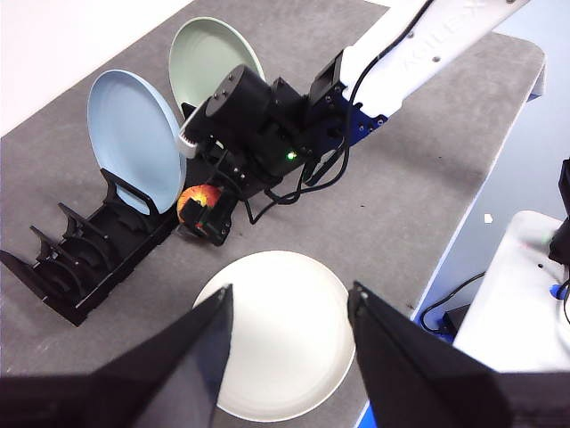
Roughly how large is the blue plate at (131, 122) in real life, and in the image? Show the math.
Actual size: about 16.9 cm
Opposite edges: (89, 98), (185, 171)
Apparent size = sqrt((185 - 89)^2 + (171 - 98)^2) = 121 px
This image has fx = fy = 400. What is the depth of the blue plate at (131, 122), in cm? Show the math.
Distance = focal length * actual size / apparent size = 400 * 16.9 / 121 = 55.9 cm
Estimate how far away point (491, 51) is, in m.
0.787
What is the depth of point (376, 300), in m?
0.116
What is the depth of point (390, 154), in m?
0.653
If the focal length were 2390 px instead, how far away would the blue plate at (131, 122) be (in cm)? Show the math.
Distance = focal length * actual size / apparent size = 2390 * 16.9 / 121 = 333.8 cm
